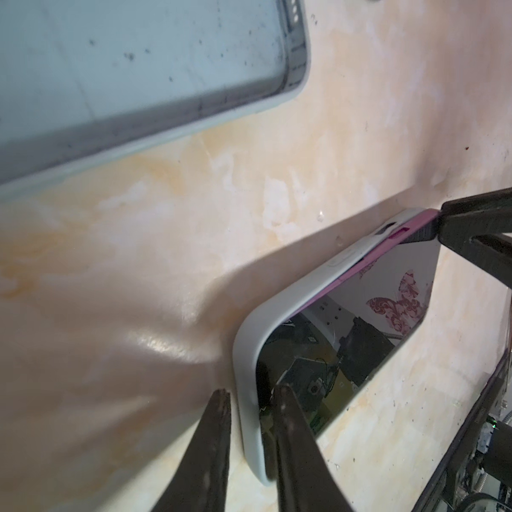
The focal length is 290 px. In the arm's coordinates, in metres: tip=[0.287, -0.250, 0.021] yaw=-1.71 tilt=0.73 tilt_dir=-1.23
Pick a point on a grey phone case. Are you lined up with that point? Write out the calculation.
Grey phone case: at (248, 346)
Spot straight below the gripper: (246, 407)
Offset right in the picture ≈ 0.001 m
Offset up in the picture ≈ 0.019 m
Picture right, in the arm's axes = (cos(yaw), sin(yaw)) = (cos(-1.71), sin(-1.71)) = (-0.139, -0.990)
Picture up, in the arm's axes = (-sin(yaw), cos(yaw)) = (0.990, -0.139)
Move = offset right × picture right + offset up × picture up = 0.001 × (-0.139, -0.990) + 0.019 × (0.990, -0.139) = (0.019, -0.004) m
New position = tip + move = (0.287, -0.250) + (0.019, -0.004) = (0.306, -0.254) m
Length of the move = √(0.019² + (-0.004)²) = 0.019 m
Lined up (within 0.02 m)? 0.019 < 0.02, so yes
